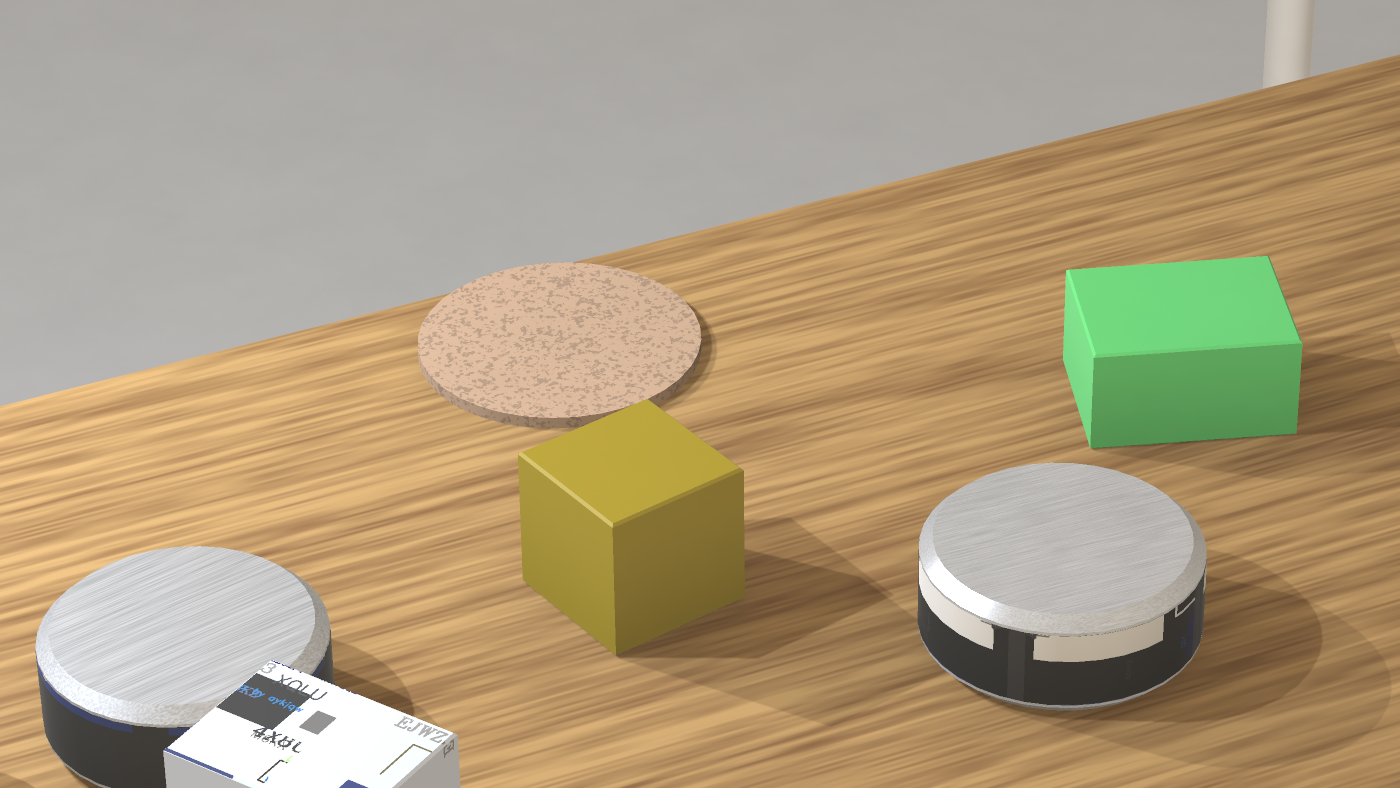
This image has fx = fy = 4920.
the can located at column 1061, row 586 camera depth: 1.43 m
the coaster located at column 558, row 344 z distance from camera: 1.60 m
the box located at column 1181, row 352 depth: 1.53 m
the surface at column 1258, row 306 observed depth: 1.55 m
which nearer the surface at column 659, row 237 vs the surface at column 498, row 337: the surface at column 498, row 337
